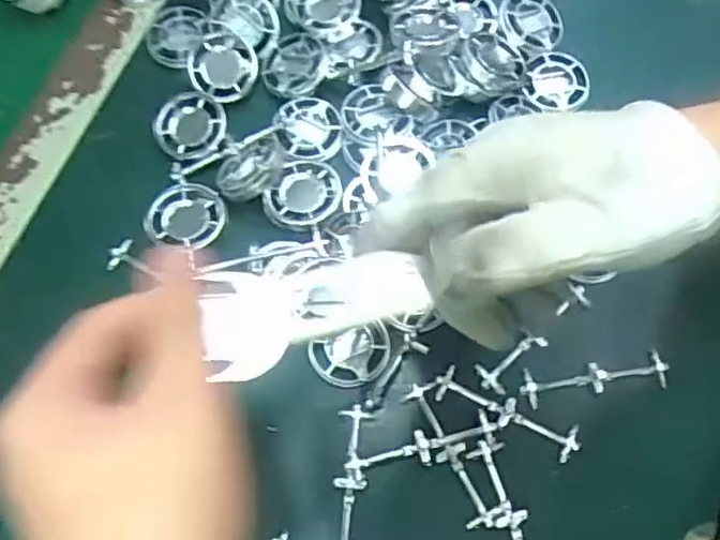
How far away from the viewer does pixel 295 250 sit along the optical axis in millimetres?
340

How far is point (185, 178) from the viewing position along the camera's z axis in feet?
1.223

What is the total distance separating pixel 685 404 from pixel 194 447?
25.4 centimetres

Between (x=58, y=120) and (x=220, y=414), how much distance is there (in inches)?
10.34

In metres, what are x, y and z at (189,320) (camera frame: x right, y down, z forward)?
(-0.058, 0.017, 0.234)

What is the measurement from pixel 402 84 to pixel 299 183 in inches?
3.15

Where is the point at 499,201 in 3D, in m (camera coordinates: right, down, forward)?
(0.050, -0.024, 0.245)

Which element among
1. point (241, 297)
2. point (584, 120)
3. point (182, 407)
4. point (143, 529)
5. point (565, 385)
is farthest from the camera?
point (565, 385)

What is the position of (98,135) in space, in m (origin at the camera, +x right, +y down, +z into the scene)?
(-0.146, -0.075, 0.385)

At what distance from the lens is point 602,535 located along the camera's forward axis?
1.130 feet

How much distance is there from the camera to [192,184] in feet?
1.181

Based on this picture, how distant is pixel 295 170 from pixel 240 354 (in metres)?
0.152

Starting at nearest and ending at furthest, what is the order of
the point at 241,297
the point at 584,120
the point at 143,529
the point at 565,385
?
the point at 143,529
the point at 241,297
the point at 584,120
the point at 565,385

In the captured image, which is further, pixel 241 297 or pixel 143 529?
pixel 241 297

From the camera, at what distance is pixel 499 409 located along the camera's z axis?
12.99 inches

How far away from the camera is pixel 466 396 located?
333 millimetres

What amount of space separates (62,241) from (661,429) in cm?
32.5

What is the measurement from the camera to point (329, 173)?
35.6 cm

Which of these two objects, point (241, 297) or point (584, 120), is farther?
point (584, 120)

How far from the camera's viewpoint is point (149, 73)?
0.400 meters

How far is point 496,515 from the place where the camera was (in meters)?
0.313

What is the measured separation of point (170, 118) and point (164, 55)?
48 mm

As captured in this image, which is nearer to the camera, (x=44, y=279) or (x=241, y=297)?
(x=241, y=297)
